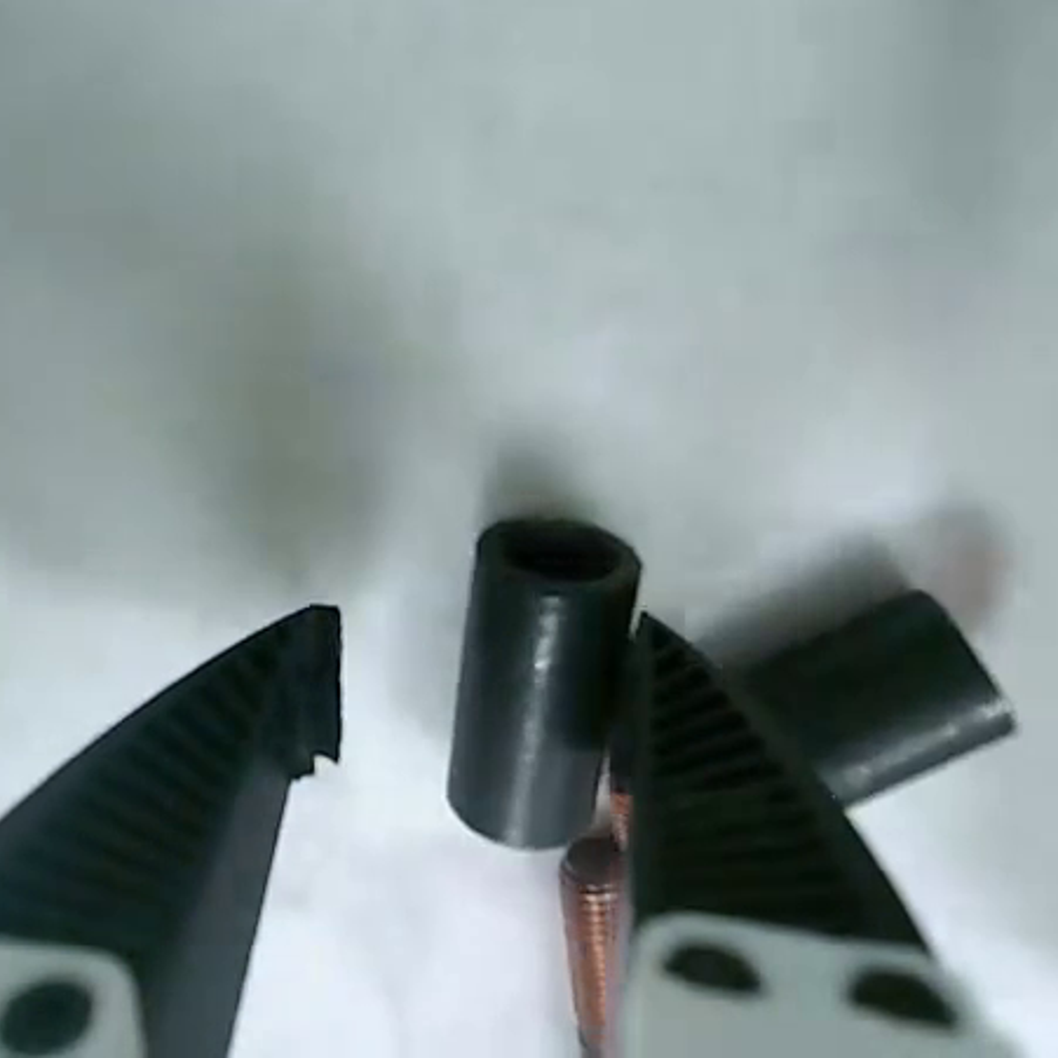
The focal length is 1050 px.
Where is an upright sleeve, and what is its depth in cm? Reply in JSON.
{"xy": [547, 683], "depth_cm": 11.1}
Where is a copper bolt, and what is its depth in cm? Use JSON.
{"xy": [594, 930], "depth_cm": 13.6}
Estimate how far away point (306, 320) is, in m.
0.112
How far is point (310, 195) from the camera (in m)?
0.107
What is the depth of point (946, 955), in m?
0.150
